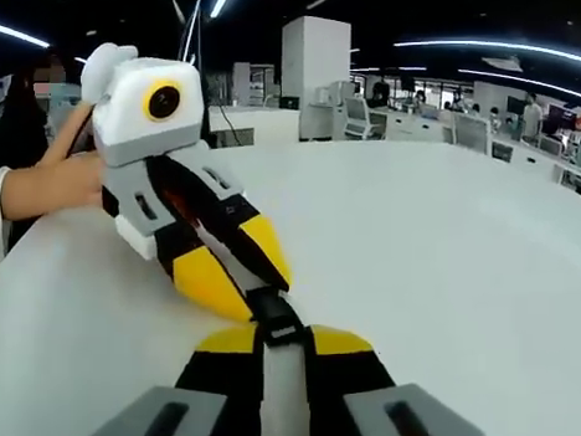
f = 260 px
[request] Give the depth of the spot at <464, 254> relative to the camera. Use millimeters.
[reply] 230 millimeters
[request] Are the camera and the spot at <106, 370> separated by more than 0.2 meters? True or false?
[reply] false
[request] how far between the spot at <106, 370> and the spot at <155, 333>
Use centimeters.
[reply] 4.1 centimeters
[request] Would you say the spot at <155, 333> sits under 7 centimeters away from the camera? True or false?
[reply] false
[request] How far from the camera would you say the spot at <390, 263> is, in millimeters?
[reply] 218 millimeters
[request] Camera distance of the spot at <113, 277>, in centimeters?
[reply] 17.1 centimeters
